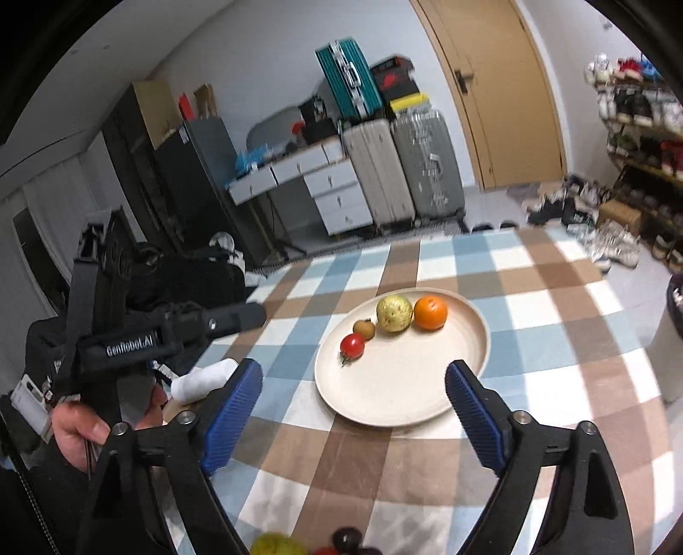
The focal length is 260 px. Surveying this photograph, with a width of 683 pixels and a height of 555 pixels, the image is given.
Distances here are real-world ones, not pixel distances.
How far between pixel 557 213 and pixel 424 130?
3.393 ft

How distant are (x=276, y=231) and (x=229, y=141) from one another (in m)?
1.142

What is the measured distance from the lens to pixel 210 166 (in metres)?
1.911

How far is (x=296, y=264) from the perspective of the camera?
710 millimetres

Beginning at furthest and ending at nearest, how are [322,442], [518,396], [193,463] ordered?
[322,442]
[518,396]
[193,463]

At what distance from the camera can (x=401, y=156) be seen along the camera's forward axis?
5.220 feet

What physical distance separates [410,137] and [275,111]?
148.8 cm

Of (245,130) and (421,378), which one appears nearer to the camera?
(421,378)

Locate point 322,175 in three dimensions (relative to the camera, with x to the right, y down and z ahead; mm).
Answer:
(-229, -887, 1797)

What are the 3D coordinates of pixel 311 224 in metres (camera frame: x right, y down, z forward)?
(-0.432, -0.737, 2.642)

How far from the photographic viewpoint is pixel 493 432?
0.070 m

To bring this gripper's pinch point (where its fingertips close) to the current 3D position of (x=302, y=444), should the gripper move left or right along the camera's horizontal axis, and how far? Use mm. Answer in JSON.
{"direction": "left", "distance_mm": 60}

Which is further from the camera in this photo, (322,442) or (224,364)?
(224,364)

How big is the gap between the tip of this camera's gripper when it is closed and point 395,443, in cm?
15.8

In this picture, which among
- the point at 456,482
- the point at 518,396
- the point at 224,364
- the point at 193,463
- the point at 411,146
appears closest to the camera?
the point at 193,463

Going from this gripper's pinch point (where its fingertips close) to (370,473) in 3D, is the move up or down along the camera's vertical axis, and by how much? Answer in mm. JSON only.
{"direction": "down", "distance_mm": 137}

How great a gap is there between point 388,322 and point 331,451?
0.565ft

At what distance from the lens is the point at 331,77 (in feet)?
4.481

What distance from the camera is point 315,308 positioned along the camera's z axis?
48.9 cm

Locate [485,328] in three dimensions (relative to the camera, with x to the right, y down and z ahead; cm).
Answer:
(15.0, 3.8, 27.0)

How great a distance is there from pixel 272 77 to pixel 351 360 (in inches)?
108.83

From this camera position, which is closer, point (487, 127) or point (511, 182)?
point (487, 127)

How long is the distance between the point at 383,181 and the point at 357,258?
4.360 feet

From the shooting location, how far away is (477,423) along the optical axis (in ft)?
0.270

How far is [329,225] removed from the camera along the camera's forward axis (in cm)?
205.5

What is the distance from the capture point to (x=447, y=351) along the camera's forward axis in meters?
0.300

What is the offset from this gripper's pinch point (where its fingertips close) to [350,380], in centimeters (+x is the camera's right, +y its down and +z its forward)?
(-0.5, 7.1, 18.9)
